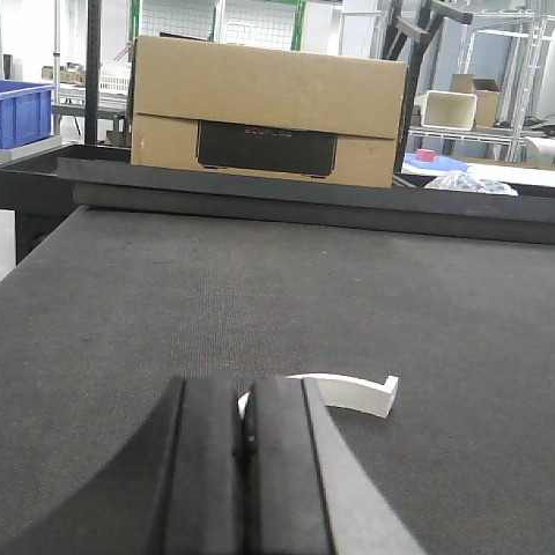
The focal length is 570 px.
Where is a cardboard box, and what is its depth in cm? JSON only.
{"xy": [228, 109], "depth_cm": 93.9}
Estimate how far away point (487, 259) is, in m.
0.864
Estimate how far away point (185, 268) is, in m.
0.705
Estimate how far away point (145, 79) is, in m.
0.922
